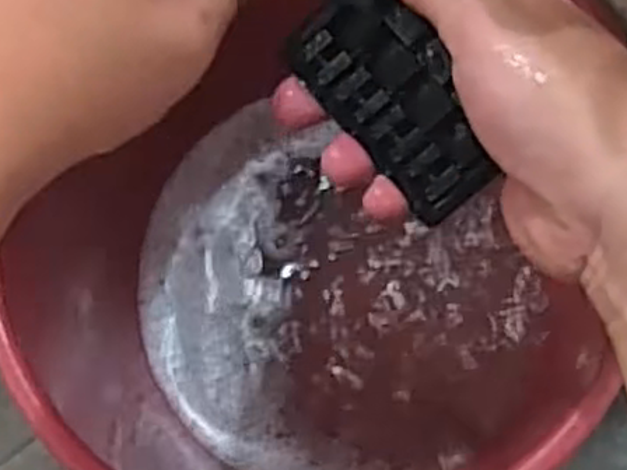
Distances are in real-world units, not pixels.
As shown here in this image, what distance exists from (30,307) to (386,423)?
247 mm

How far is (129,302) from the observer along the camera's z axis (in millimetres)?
694

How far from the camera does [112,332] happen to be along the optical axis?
27.06 inches

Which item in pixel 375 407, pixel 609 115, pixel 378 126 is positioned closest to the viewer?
pixel 609 115

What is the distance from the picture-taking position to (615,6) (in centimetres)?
48.7

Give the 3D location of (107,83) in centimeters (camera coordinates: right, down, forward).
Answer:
(-6.2, -4.6, 30.6)

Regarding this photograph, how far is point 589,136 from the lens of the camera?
0.294 meters

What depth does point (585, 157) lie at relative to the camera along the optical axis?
0.969ft

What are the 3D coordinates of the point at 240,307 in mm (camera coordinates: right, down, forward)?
(-49, 48, 688)

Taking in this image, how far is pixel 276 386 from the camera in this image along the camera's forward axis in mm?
668

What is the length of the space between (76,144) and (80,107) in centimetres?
1.4

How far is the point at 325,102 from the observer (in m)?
0.373

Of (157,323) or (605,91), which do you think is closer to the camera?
(605,91)

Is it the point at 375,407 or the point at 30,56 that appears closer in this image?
the point at 30,56

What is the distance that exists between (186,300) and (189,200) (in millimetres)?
70

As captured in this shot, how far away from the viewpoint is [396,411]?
651 millimetres

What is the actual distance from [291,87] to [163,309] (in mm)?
340

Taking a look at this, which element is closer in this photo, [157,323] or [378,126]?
[378,126]

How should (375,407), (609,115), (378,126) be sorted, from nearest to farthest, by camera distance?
(609,115) → (378,126) → (375,407)

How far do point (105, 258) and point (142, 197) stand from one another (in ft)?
0.157

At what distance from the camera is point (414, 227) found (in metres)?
0.693

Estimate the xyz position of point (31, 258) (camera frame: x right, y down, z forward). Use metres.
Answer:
(-0.188, 0.015, 0.690)

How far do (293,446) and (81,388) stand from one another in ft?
0.468
